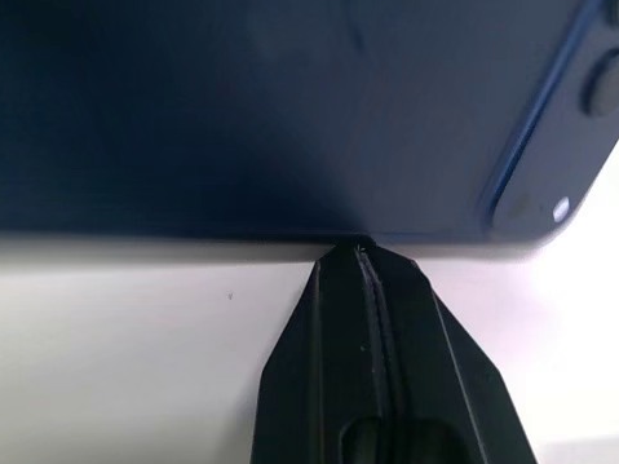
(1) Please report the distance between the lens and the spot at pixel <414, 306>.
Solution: 2.8in
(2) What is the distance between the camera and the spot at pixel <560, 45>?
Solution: 3.4in
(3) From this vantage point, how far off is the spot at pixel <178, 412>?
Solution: 3.3in
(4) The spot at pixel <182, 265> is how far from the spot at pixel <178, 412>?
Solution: 1.0in
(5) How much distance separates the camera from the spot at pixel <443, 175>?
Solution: 3.6in
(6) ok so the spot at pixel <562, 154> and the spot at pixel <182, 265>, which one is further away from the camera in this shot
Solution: the spot at pixel <562, 154>
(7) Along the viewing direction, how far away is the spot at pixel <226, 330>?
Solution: 3.3in
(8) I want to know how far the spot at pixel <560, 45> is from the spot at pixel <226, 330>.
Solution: 2.9in
